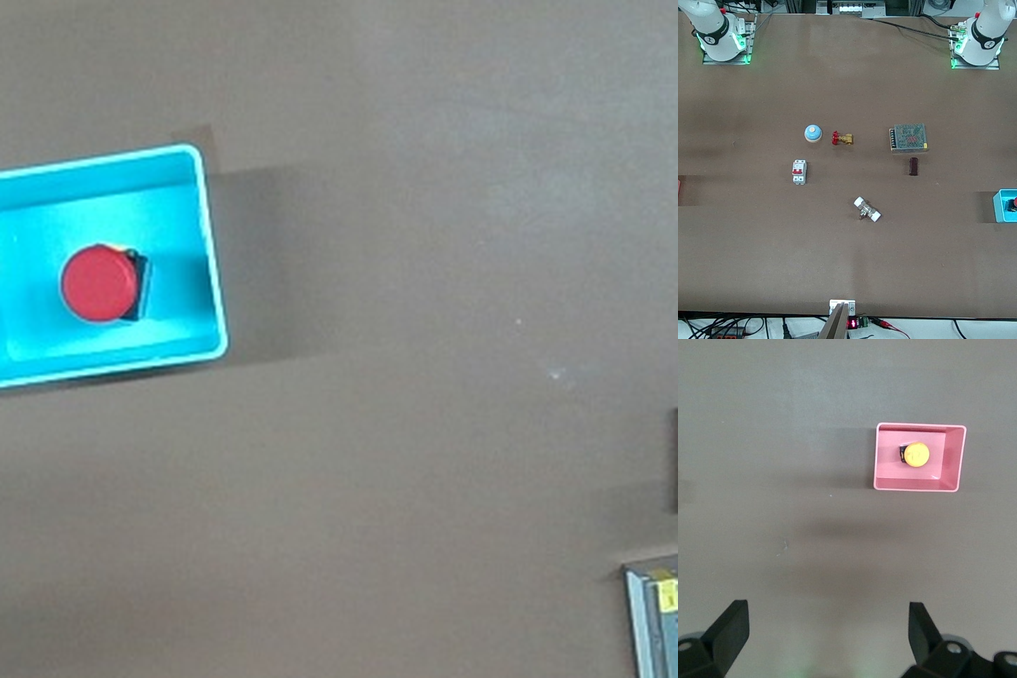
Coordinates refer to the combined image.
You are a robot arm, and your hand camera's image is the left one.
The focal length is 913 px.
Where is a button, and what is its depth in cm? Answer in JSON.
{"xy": [100, 282], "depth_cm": 45.7}
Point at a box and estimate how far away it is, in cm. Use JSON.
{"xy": [85, 364], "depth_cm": 50.6}
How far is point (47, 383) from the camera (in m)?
0.547
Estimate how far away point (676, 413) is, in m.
0.536
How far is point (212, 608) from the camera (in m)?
0.561
